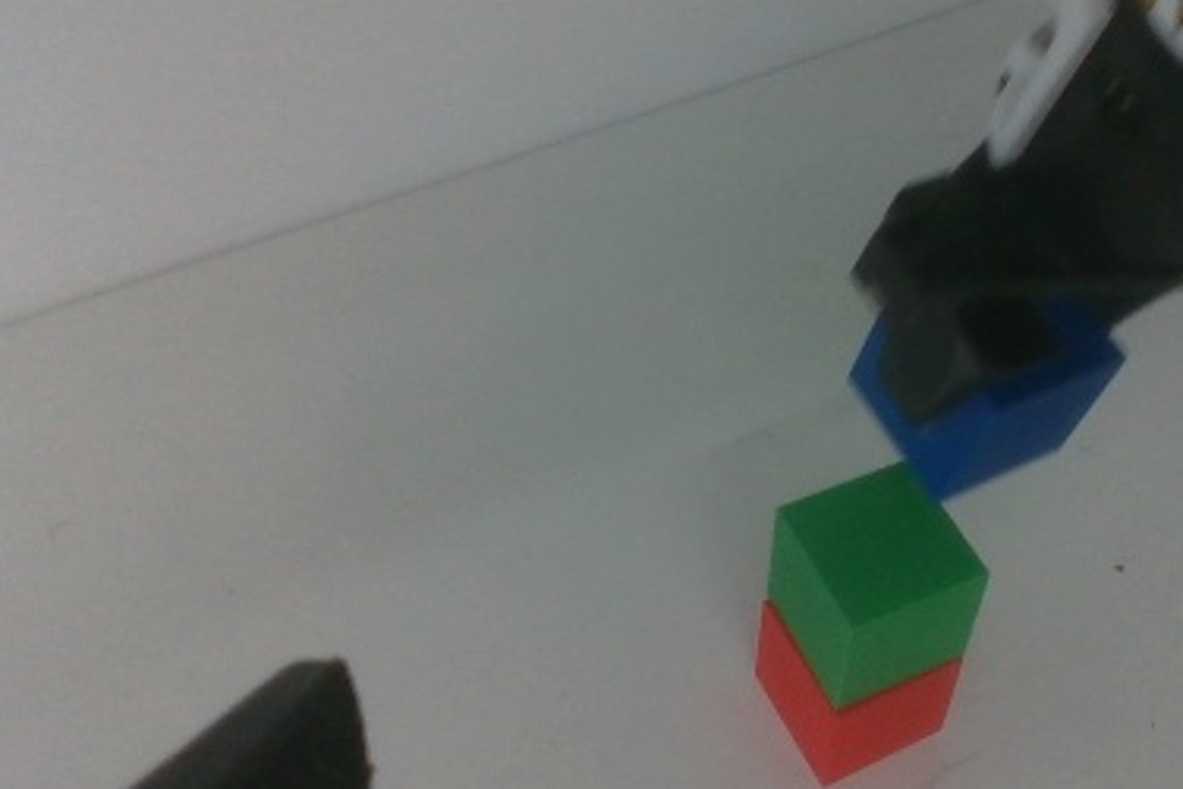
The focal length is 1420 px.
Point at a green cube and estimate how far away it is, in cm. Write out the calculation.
Pixel: (876, 573)
Edge pixels: (831, 491), (921, 671)
Apparent size = √((921 − 831)² + (671 − 491)²) = 201 px
Physical size ≈ 6.6 cm
Distance from the camera = focal length × physical size ÷ apparent size = 1420 × 6.6 ÷ 201 = 46.6 cm
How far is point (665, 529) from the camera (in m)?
0.591
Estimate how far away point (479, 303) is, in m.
0.675
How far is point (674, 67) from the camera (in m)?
0.756
